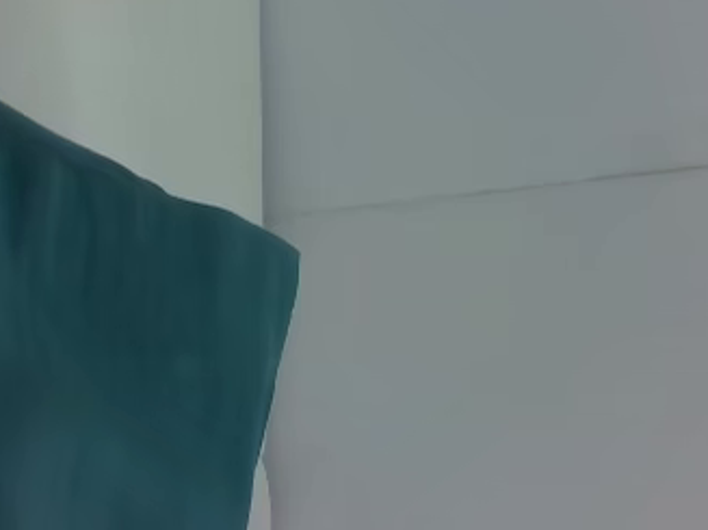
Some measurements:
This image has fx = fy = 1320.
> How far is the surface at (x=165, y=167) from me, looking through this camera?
~644 mm
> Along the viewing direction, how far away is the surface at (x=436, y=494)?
~876 mm
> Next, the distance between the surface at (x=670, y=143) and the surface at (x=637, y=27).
~102 mm
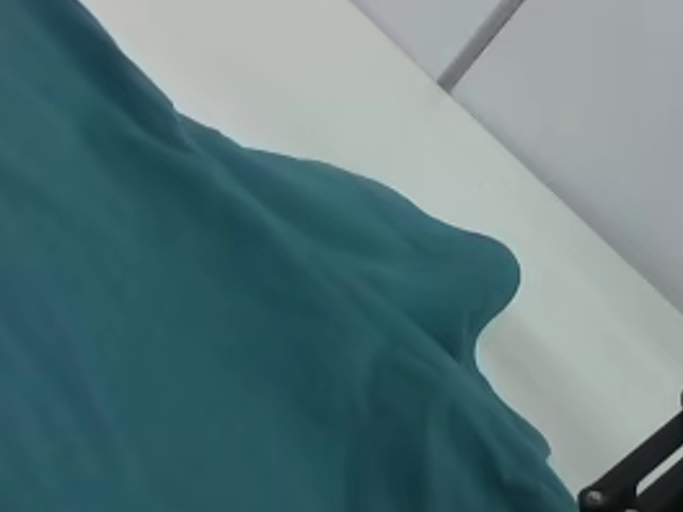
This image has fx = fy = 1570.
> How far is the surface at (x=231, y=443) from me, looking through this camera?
~411 mm
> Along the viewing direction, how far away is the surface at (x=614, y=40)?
~797 mm
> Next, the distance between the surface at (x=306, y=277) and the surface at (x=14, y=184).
~100 mm
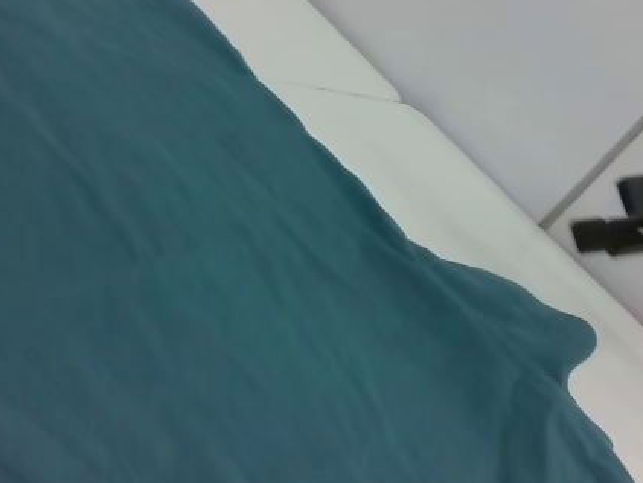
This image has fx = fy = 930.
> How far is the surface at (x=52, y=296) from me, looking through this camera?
~336 mm
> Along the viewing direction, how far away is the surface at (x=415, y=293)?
~538 mm
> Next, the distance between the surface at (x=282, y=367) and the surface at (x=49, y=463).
~139 mm
